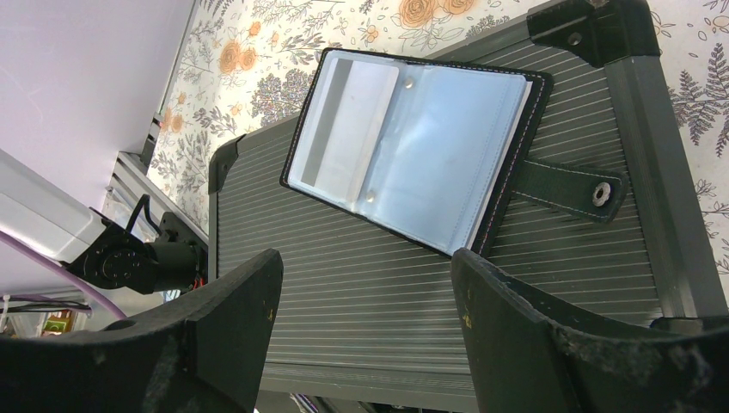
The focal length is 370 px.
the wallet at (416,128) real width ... 103 mm
